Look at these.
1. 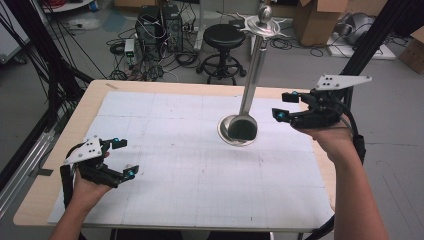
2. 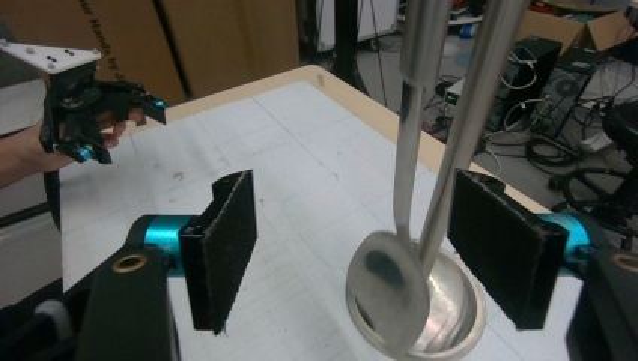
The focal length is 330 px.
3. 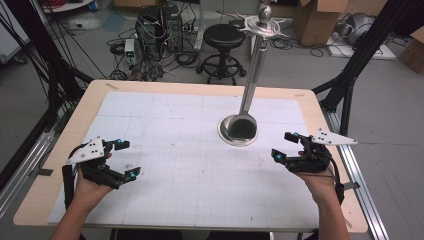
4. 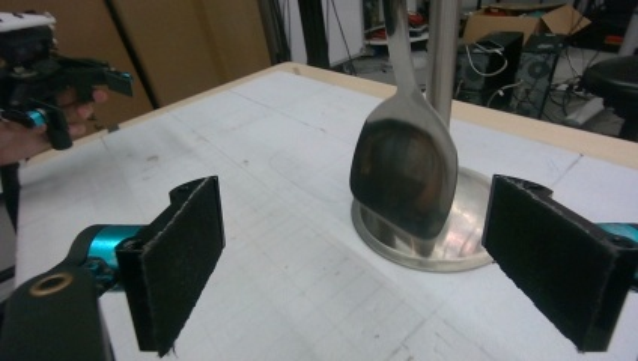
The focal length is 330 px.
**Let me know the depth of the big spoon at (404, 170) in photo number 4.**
Approx. 21.3 centimetres

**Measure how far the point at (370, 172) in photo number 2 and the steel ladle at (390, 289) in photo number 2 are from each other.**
Approx. 25.0 centimetres

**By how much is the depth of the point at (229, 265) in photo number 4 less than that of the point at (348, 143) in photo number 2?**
28.1 centimetres

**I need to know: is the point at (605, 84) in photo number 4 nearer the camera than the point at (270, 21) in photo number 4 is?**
Yes

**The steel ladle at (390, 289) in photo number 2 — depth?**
Approx. 28.2 centimetres

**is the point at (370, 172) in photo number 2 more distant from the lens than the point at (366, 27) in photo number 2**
No

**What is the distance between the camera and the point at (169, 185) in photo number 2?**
Approx. 51.0 centimetres

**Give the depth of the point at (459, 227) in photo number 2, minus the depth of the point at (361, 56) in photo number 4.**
-249.5 centimetres

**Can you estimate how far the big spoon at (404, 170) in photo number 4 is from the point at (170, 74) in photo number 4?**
Approx. 192.0 centimetres

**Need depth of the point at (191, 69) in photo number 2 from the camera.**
Approx. 188.5 centimetres

